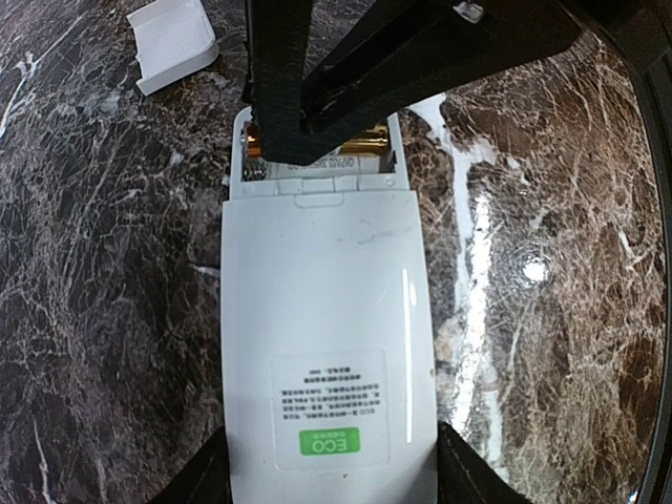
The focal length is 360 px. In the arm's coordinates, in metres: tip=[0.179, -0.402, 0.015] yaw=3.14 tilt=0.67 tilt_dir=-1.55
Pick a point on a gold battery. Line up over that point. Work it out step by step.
Gold battery: at (372, 142)
Where the gripper would land: (336, 444)
Offset right in the image: about 0.013 m
Offset up in the image: about 0.088 m
Image right, in the arm's axes = (cos(yaw), sin(yaw)) = (cos(3.14), sin(3.14)) = (-1.000, 0.002)
Image up, in the arm's axes = (-sin(yaw), cos(yaw)) = (-0.002, -1.000)
Move = offset right * image right + offset up * image up = 0.013 * (-1.000, 0.002) + 0.088 * (-0.002, -1.000) = (-0.013, -0.088) m
Target = tip + move = (0.179, -0.402) + (-0.013, -0.088) = (0.166, -0.490) m
Distance to move = sqrt((-0.013)^2 + (-0.088)^2) = 0.089 m
Lined up before moving (within 0.02 m)? 0.089 >= 0.02, so no
